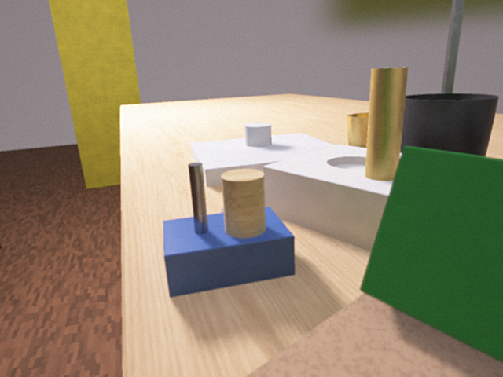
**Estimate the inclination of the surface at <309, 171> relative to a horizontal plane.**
1 degree

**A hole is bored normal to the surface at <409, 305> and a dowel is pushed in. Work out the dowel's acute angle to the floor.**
24 degrees

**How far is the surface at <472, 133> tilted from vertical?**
2 degrees

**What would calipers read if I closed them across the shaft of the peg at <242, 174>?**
2.2 centimetres

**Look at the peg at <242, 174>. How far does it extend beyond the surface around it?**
3.1 centimetres

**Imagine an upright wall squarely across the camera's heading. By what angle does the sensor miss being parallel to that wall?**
18 degrees

